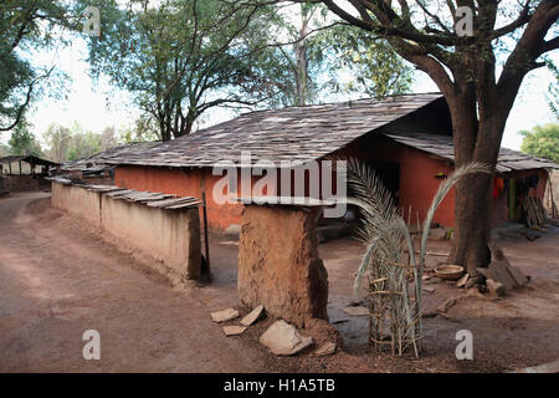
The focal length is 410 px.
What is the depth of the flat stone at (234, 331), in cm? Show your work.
Edges: (222, 328), (247, 328)
Real size ≈ 29.5 cm
Size in pixels = 247 - 222 = 25 px
Distance = focal length * real size / size in pixels = 410 * 29.5 / 25 = 483.8 cm
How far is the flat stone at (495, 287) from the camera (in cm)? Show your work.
Edges: (486, 288), (505, 288)
Real size ≈ 30.4 cm
Size in pixels = 505 - 486 = 19 px
Distance = focal length * real size / size in pixels = 410 * 30.4 / 19 = 656.0 cm
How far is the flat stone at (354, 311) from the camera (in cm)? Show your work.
Edges: (343, 311), (368, 310)
Real size ≈ 36.3 cm
Size in pixels = sqrt((368 - 343)^2 + (311 - 310)^2) = 25 px
Distance = focal length * real size / size in pixels = 410 * 36.3 / 25 = 595.3 cm
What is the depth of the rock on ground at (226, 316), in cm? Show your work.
Edges: (211, 318), (239, 312)
Real size ≈ 38.1 cm
Size in pixels = sqrt((239 - 211)^2 + (318 - 312)^2) = 29 px
Distance = focal length * real size / size in pixels = 410 * 38.1 / 29 = 538.7 cm
